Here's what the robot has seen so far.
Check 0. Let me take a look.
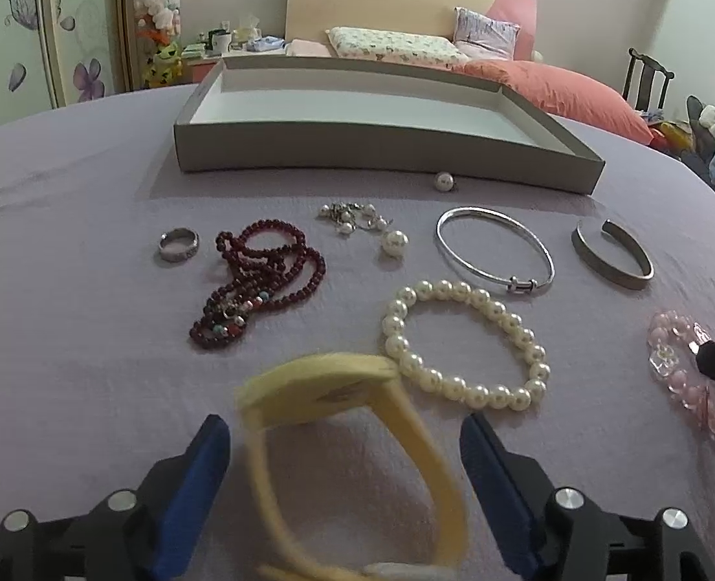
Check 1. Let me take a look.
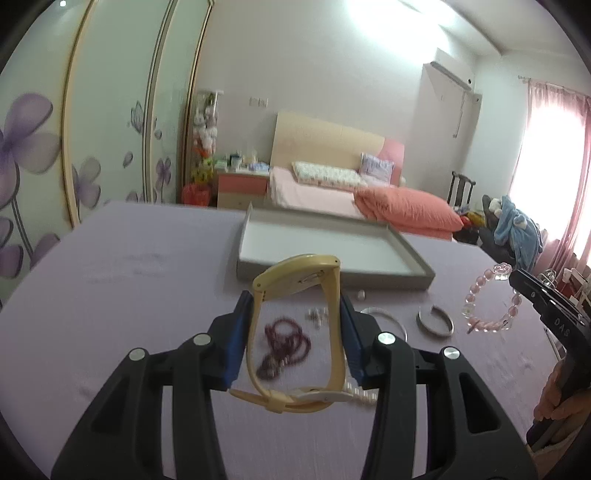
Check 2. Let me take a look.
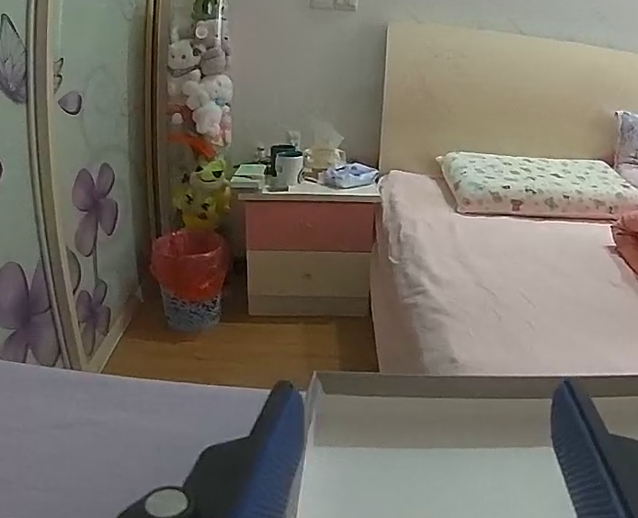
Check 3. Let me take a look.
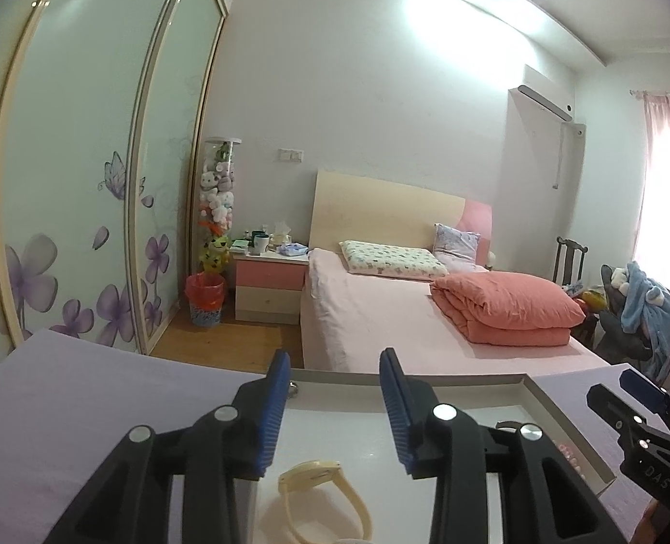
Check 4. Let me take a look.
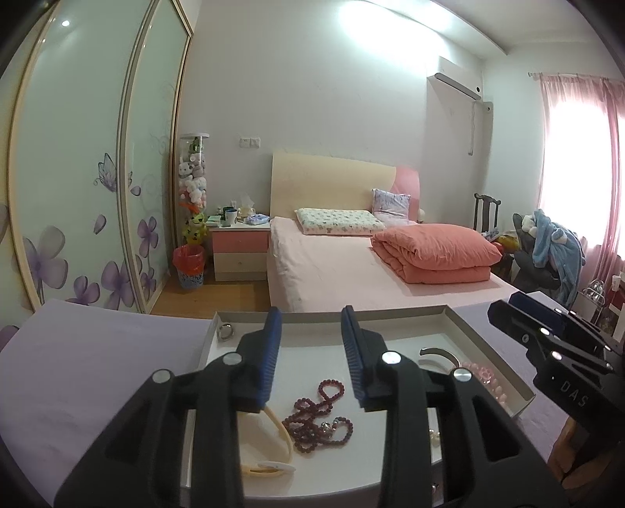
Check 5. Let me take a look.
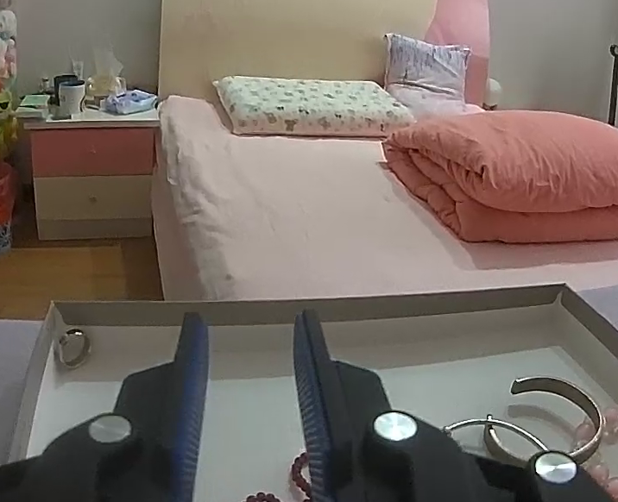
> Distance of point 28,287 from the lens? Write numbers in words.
One hundred fifty centimetres
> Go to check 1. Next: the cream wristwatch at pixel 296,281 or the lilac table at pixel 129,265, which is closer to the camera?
The cream wristwatch
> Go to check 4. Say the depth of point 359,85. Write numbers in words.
One hundred eighty-two centimetres
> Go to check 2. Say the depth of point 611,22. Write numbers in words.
One hundred eighty-nine centimetres
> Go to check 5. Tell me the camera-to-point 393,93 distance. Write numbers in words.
Two hundred two centimetres
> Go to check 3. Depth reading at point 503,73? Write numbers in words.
One hundred ninety-one centimetres
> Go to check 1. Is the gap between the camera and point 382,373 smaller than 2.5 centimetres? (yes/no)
No
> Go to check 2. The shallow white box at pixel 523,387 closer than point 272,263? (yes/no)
Yes
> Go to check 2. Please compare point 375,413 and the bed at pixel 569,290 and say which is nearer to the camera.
Point 375,413
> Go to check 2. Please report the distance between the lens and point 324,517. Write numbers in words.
Twenty-five centimetres
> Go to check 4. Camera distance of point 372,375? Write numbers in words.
Seven centimetres
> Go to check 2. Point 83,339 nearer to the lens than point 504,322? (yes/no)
No
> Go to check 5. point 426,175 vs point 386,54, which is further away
Point 386,54
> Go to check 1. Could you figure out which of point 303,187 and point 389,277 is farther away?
Point 303,187
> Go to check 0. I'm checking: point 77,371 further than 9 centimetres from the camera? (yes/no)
Yes
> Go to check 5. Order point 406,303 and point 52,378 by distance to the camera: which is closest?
Point 52,378
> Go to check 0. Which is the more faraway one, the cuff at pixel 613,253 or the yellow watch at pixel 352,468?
The cuff
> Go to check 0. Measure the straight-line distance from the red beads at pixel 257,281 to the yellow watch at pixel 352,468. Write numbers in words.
Nine centimetres
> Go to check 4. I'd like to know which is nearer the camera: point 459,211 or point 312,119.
Point 312,119
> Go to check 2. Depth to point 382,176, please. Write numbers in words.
Two hundred two centimetres
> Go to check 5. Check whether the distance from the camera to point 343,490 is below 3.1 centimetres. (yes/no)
No
